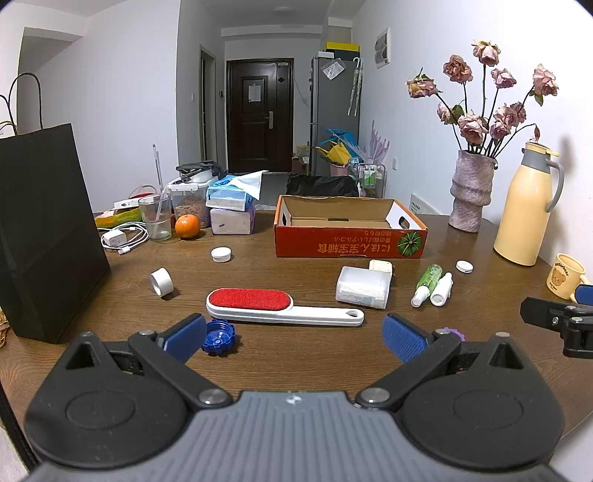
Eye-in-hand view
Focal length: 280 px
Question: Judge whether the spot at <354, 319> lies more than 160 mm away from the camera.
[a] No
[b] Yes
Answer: b

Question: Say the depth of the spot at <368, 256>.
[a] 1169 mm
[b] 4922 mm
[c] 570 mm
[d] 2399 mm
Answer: c

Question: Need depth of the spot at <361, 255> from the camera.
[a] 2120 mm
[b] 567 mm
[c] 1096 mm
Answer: b

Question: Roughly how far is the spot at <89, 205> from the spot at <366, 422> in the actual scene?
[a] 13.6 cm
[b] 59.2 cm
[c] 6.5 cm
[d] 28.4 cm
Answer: b

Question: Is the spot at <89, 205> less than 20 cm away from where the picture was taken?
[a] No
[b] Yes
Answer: a

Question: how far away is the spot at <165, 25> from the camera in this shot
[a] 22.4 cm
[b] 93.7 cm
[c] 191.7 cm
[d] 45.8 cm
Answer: c

